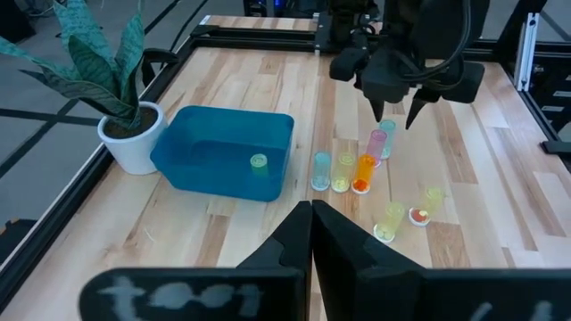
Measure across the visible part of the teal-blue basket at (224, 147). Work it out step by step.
True size ≈ 13.5 cm
Edge pixels: (214, 194), (227, 109)
Size in the image = √((227 − 214)² + (194 − 109)²) = 86 px
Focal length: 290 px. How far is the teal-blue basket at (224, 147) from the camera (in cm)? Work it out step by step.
Distance from the camera = focal length × true size ÷ size in the image = 290 × 13.5 ÷ 86 = 45.5 cm
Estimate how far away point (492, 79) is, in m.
0.61
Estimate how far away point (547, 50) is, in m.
0.64
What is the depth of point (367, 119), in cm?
52.9
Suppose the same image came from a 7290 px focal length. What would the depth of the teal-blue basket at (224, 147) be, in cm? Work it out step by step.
Distance from the camera = focal length × true size ÷ size in the image = 7290 × 13.5 ÷ 86 = 1144.4 cm
